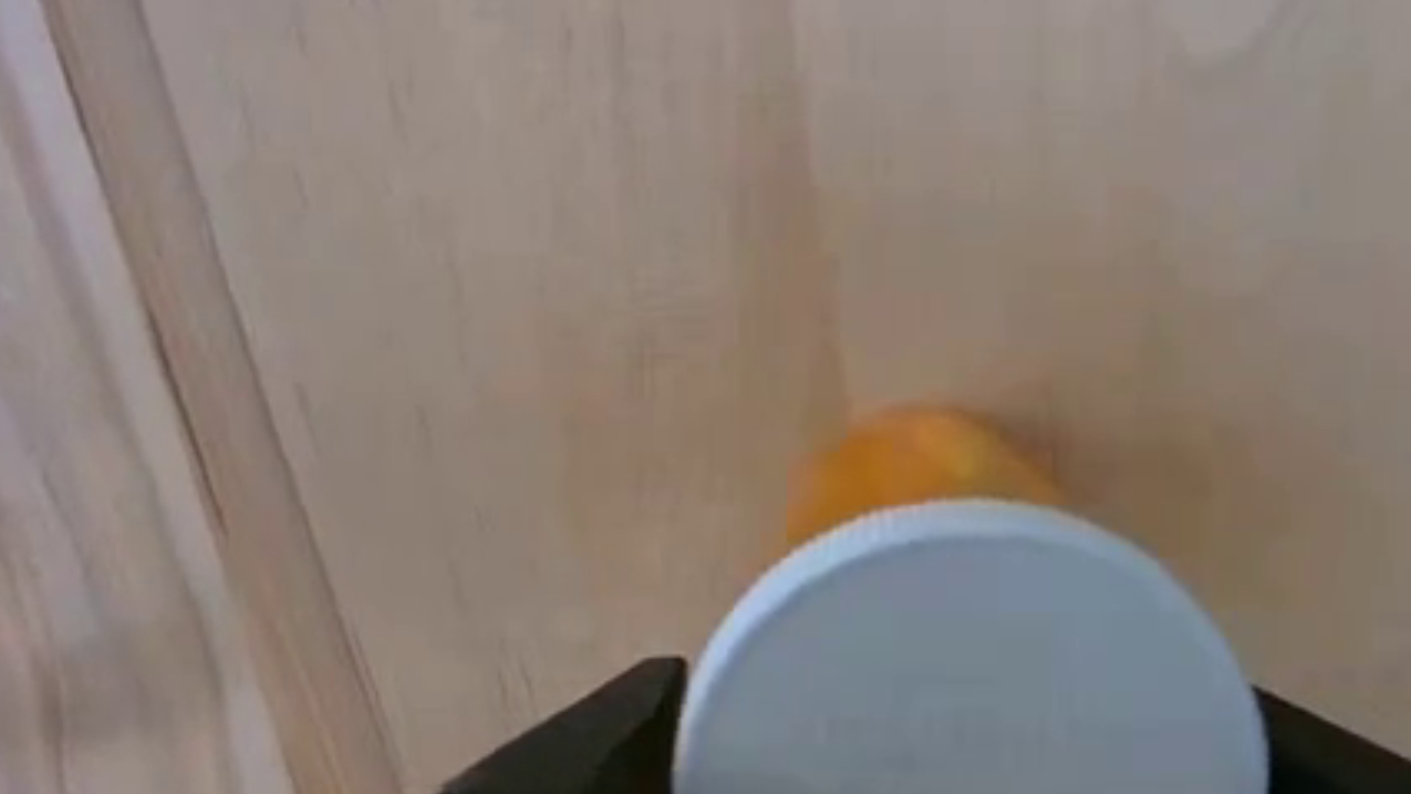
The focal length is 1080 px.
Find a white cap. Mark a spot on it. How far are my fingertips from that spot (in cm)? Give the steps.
Where the fingertips would meet: pixel (946, 715), depth ≈ 11.0 cm
White cap: pixel (977, 749), depth ≈ 7.3 cm
Ahead = object depth - fingertip depth = 7.3 - 11.0 = -3.7 cm
Right of the fingertips ≈ -0.1 cm
Down from the fingertips ≈ -0.4 cm
Straight-line distance = √(ahead² + right² + down²) = √((-3.7)² + (-0.1)² + (-0.4)²) = 3.7 cm
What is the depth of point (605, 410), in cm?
13.9
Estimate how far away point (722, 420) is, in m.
0.140
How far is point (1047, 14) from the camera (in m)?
0.125
